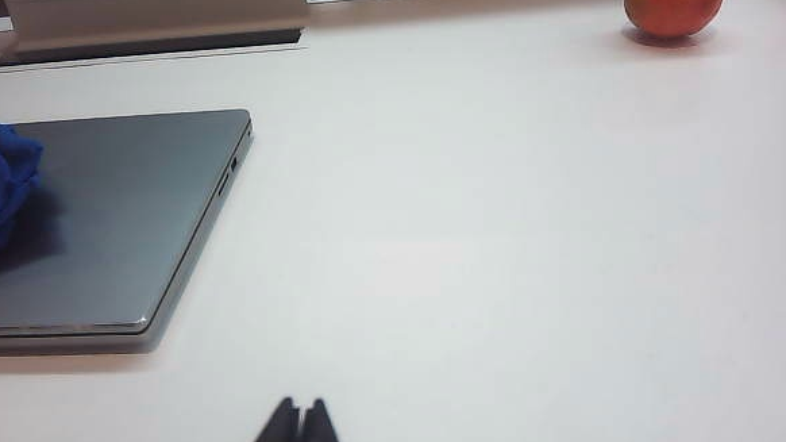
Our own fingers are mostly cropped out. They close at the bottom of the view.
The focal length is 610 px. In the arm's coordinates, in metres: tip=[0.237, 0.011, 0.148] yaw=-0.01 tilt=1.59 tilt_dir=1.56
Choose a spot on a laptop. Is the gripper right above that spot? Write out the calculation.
Laptop: pixel (111, 218)
Where the gripper would land: below the picture
Offset right in the picture ≈ -0.157 m
Offset up in the picture ≈ 0.238 m
Picture right, in the arm's axes = (cos(yaw), sin(yaw)) = (cos(-0.01), sin(-0.01)) = (1.000, -0.010)
Picture up, in the arm's axes = (-sin(yaw), cos(yaw)) = (0.010, 1.000)
Move = offset right × picture right + offset up × picture up = -0.157 × (1.000, -0.010) + 0.238 × (0.010, 1.000) = (-0.155, 0.240) m
Goal = tip + move = (0.237, 0.011) + (-0.155, 0.240) = (0.082, 0.251) m
Length of the move = √((-0.155)² + 0.240²) = 0.286 m
Lined up (within 0.02 m)? 0.286 ≥ 0.02, so no
